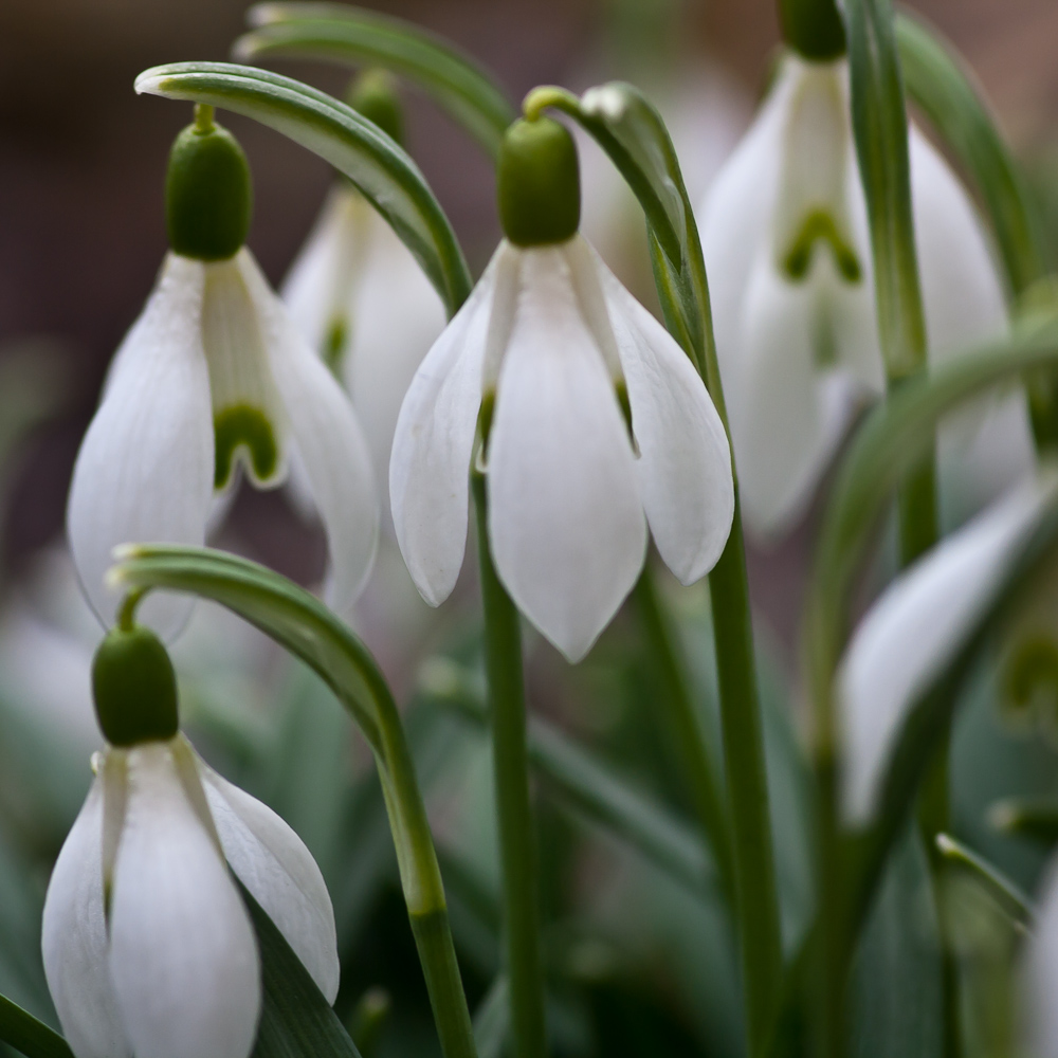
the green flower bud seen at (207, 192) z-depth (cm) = 12.7
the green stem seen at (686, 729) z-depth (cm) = 16.2
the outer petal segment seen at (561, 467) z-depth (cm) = 10.9
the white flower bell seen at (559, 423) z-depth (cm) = 11.0
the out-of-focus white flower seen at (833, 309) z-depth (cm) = 15.1
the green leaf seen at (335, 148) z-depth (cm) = 12.2
